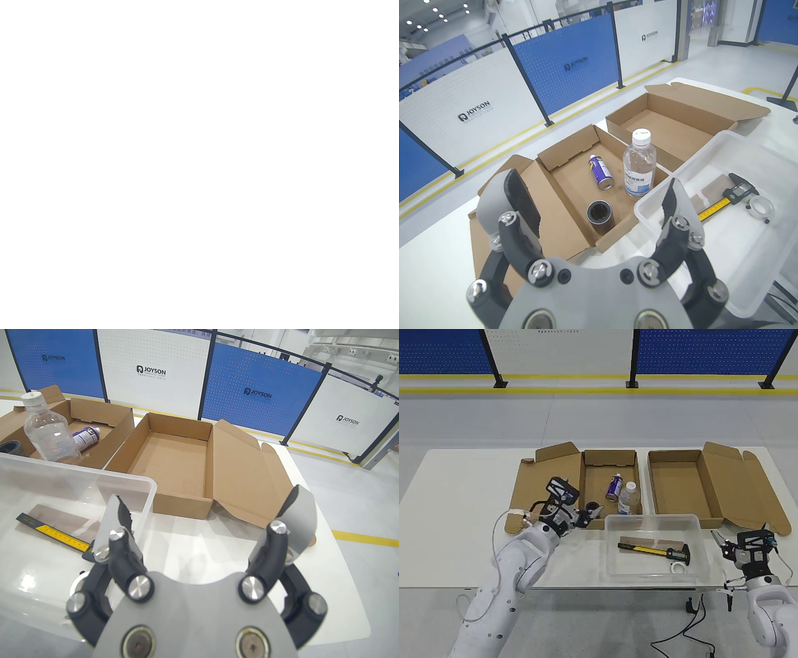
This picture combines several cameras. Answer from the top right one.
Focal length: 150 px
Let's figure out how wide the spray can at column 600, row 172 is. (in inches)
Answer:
About 1.6 in
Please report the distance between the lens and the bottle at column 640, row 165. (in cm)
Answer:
About 26.9 cm
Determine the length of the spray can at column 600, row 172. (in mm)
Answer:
About 104 mm
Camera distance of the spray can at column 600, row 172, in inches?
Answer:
About 14.9 in
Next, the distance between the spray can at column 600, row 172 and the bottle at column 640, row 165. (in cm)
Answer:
About 13.0 cm
